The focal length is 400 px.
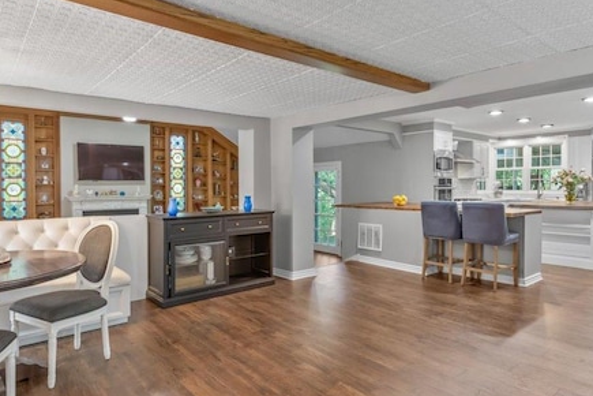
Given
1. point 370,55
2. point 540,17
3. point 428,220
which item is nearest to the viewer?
point 540,17

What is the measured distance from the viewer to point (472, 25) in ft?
7.94

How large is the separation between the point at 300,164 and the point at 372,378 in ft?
10.5

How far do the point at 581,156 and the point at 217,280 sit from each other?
746 cm

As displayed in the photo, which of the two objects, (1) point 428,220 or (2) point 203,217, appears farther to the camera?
(1) point 428,220

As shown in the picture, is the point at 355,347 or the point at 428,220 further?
the point at 428,220

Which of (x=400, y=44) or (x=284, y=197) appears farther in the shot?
(x=284, y=197)

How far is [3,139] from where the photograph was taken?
6.29m

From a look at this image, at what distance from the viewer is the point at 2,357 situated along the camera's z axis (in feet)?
6.19

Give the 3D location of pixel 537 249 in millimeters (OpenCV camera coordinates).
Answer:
(2983, 636, 5165)

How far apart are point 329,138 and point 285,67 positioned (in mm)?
4577

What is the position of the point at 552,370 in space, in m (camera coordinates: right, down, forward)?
(1.65, 1.12, 2.70)

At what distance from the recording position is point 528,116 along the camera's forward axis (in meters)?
6.47

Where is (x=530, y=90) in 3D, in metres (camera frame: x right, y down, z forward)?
(1.84, -0.85, 3.28)

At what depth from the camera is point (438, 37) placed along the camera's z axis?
102 inches

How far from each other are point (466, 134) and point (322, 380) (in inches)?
275

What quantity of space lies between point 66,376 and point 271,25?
2539mm

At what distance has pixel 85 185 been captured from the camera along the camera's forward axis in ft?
22.5

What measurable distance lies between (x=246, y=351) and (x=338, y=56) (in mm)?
2257

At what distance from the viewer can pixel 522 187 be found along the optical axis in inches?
349

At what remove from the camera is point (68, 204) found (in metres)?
6.72

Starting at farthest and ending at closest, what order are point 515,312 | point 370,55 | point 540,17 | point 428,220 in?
1. point 428,220
2. point 515,312
3. point 370,55
4. point 540,17

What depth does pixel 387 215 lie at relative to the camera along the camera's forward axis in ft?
19.8
